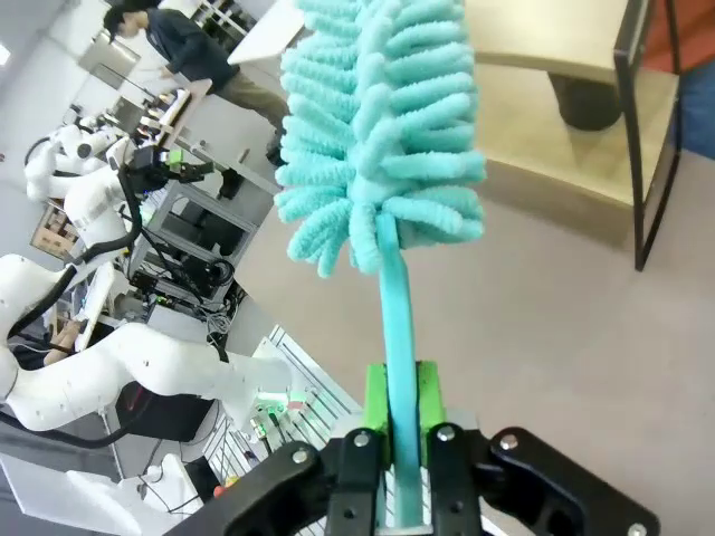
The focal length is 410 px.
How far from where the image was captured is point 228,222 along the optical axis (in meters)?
2.357

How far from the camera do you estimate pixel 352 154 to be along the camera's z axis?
0.431 ft

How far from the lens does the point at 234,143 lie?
3.007 meters

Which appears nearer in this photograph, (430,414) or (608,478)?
(430,414)

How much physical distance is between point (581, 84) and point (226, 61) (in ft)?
7.196

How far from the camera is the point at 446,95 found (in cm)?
12.3

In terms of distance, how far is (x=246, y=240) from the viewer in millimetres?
2370

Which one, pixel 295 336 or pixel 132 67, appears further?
pixel 132 67

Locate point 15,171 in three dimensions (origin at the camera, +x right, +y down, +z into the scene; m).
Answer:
(-4.258, -1.375, 3.799)

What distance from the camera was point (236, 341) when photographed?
2229mm

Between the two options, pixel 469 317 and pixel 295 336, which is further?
pixel 295 336

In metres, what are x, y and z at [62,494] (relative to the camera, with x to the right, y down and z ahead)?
(-0.642, 0.482, 0.654)

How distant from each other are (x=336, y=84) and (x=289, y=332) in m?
0.674

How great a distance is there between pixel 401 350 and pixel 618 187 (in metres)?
0.336

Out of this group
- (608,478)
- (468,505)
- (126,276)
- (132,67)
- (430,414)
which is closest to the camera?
(468,505)

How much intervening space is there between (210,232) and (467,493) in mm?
2471

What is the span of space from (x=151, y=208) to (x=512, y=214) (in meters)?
1.930

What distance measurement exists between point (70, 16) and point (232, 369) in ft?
17.799

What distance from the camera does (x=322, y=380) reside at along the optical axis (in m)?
0.841

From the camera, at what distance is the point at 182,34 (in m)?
1.787

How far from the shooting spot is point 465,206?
5.04 inches

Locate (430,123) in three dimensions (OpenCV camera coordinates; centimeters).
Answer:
(2.6, -5.0, 12.3)

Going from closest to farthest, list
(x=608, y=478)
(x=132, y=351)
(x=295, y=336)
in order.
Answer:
(x=608, y=478) → (x=132, y=351) → (x=295, y=336)
